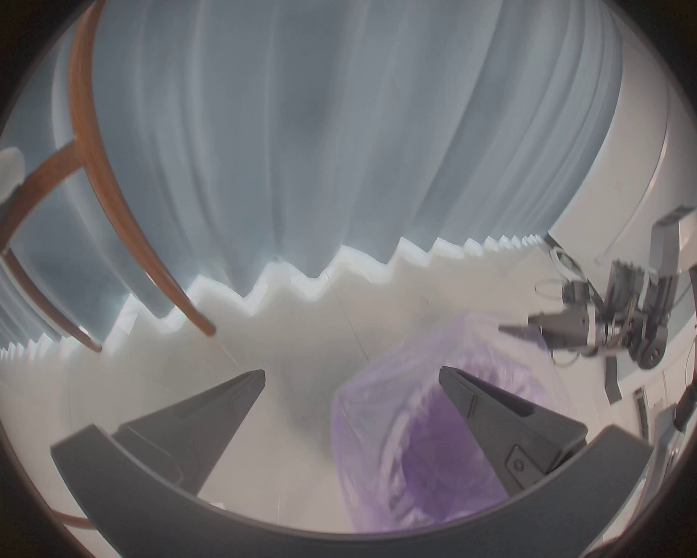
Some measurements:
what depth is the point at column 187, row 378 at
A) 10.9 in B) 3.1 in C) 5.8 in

A) 10.9 in

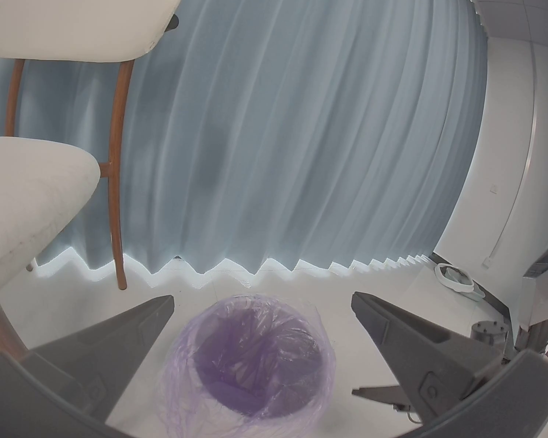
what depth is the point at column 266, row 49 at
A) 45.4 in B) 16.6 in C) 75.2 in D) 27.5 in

B) 16.6 in

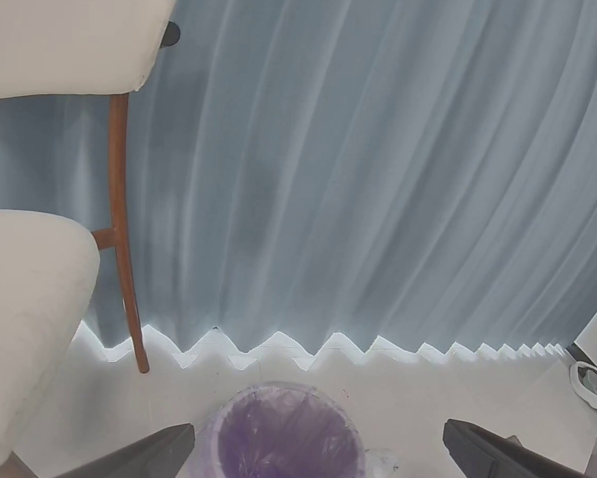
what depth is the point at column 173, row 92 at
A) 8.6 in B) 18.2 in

B) 18.2 in

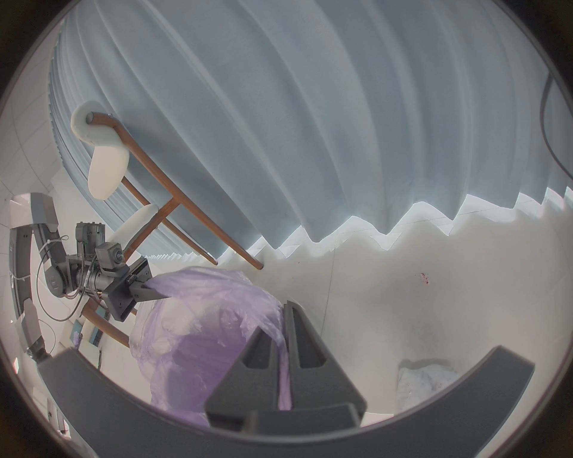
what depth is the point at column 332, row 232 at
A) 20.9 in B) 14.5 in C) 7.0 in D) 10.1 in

A) 20.9 in

